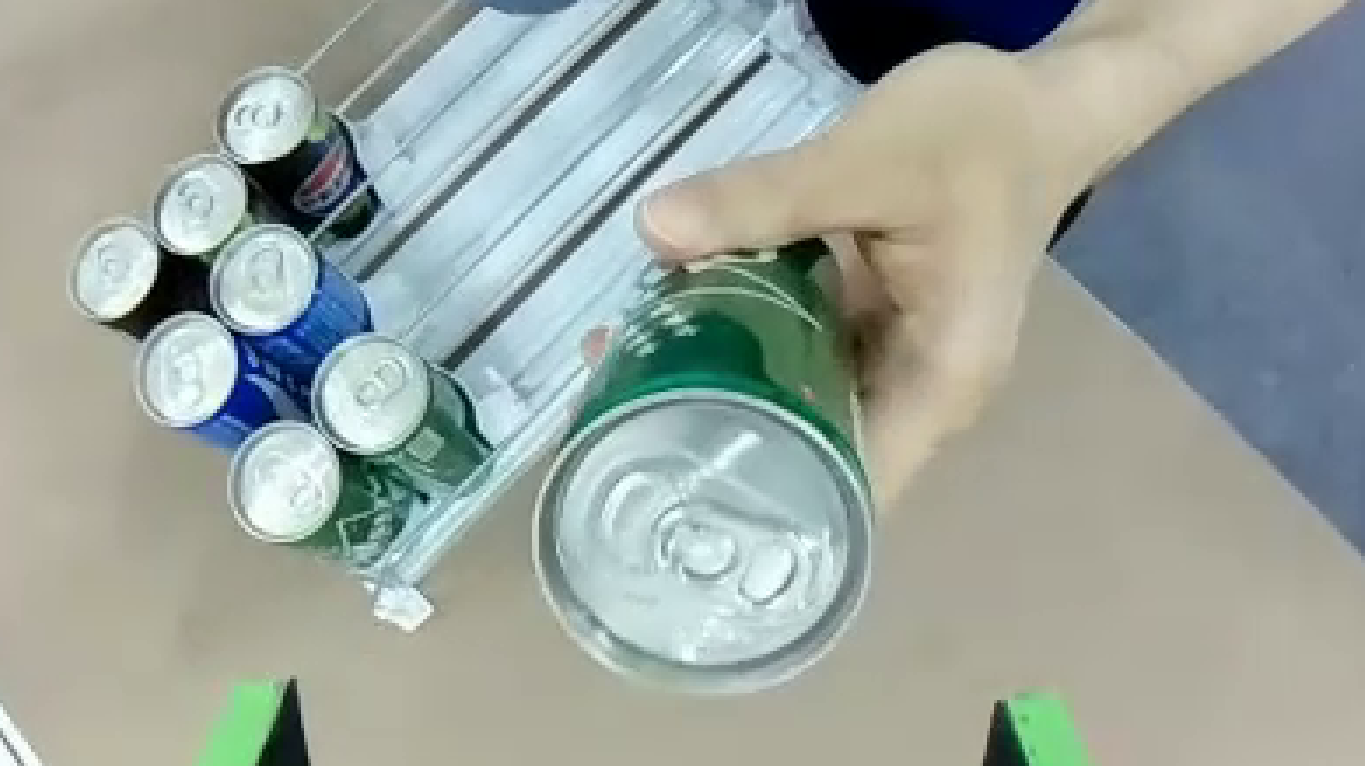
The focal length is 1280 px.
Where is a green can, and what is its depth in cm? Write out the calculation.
Position in the image: (313, 494)
Edge pixels: (293, 543), (338, 452)
Size in pixels = sqrt((338 - 293)^2 + (543 - 452)^2) = 102 px
Actual size: about 4.3 cm
Distance = focal length * actual size / size in pixels = 1280 * 4.3 / 102 = 54.0 cm
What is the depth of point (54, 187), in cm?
74.7
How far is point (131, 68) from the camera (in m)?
0.760
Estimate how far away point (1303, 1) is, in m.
0.382
